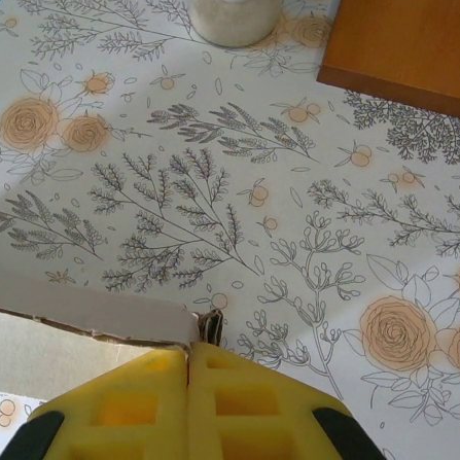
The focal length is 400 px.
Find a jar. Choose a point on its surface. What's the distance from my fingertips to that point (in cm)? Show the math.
Where the fingertips would meet: at (187, 365), depth ~ 9.3 cm
Jar: at (235, 7), depth ~ 24.5 cm
Ahead = object depth - fingertip depth = 24.5 - 9.3 = 15.2 cm
Right of the fingertips ~ 3.1 cm
Down from the fingertips ~ -16.1 cm
Straight-line distance = sqrt(ahead**2 + right**2 + down**2) = sqrt(15.2**2 + 3.1**2 + (-16.1)**2) = 22.4 cm
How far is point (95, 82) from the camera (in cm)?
27.8
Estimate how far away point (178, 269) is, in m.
0.236
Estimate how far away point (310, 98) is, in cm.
26.3
